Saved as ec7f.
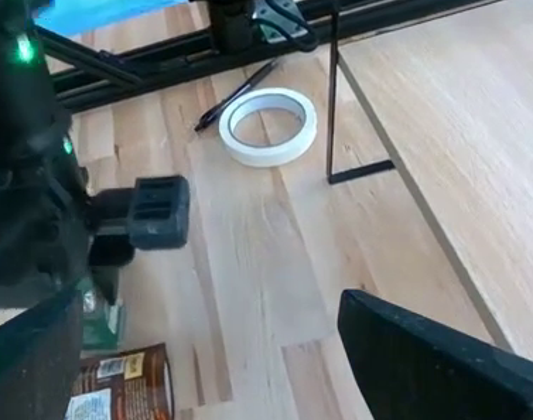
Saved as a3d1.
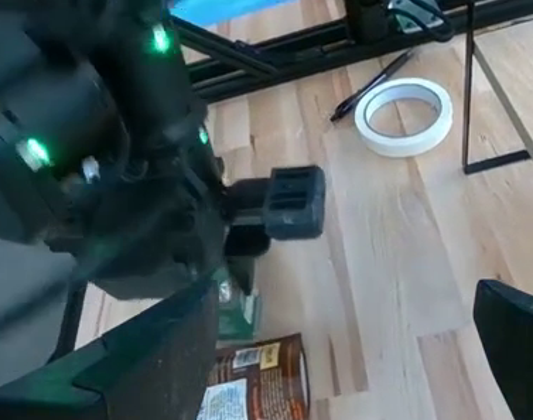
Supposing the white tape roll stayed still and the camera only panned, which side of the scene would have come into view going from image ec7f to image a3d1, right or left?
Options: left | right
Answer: left
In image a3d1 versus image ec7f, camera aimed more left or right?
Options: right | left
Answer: left
